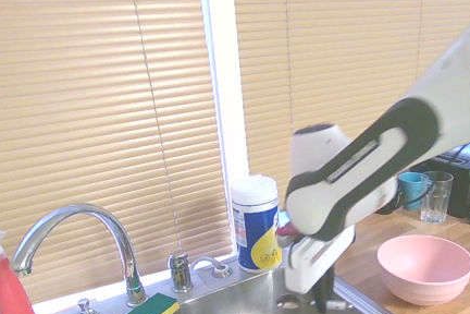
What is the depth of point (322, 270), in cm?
76.8
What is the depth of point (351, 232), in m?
0.844
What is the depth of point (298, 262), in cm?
70.3
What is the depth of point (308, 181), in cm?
58.3
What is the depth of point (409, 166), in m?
0.503
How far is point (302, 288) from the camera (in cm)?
71.8
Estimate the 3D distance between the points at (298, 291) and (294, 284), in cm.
1.5
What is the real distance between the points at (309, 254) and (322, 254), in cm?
5.2
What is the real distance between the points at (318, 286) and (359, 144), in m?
0.362
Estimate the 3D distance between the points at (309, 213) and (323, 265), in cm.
21.4
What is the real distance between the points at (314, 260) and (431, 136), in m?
0.339
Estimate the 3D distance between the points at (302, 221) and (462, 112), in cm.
24.3
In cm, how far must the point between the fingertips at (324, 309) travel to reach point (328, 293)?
4.2
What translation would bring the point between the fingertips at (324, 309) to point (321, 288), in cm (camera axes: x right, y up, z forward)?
-1.1, 4.9, -4.5
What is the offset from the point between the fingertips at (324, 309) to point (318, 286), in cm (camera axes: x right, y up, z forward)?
-1.7, 5.2, -4.3
